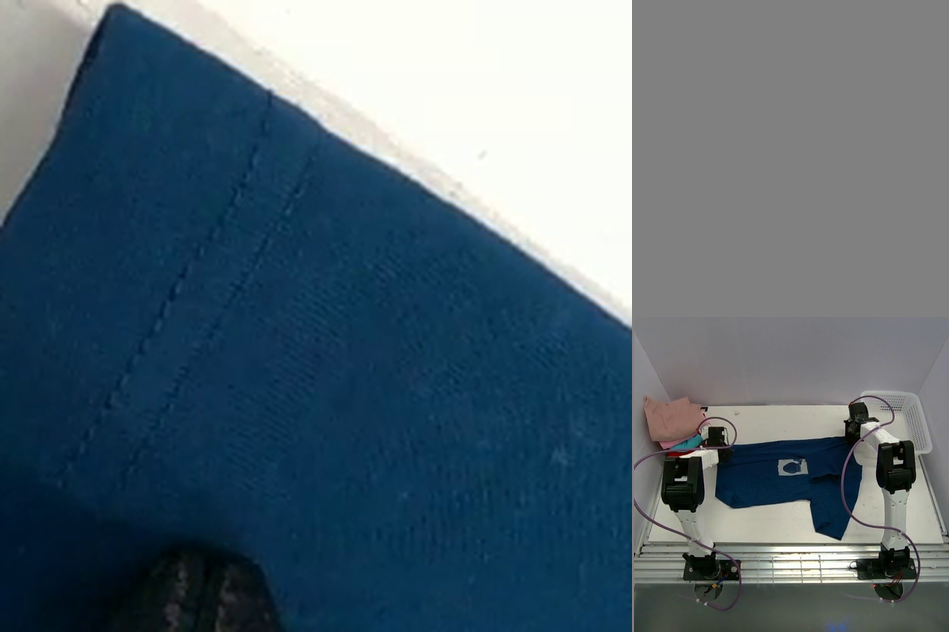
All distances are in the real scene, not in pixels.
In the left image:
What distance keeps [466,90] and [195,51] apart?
0.119ft

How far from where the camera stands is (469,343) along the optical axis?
0.515 ft

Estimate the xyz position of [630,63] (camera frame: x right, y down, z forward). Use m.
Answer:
(0.041, -0.033, 0.165)

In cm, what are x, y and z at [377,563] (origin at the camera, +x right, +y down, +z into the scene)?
(0.8, 3.2, 15.5)

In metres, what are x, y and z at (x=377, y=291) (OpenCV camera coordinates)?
(0.008, -0.003, 0.153)

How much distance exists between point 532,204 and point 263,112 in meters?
0.039

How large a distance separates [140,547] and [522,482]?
0.051 m

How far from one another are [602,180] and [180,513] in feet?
0.232

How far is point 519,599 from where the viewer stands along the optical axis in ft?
0.528

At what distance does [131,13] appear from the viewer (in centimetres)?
14.2

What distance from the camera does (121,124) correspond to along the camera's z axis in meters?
0.141

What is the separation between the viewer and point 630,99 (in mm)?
165

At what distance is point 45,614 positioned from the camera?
14.4 centimetres

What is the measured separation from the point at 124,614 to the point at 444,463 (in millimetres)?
54

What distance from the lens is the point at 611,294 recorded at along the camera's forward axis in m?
0.166

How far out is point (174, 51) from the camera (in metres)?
0.142

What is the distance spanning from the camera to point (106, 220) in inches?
5.62
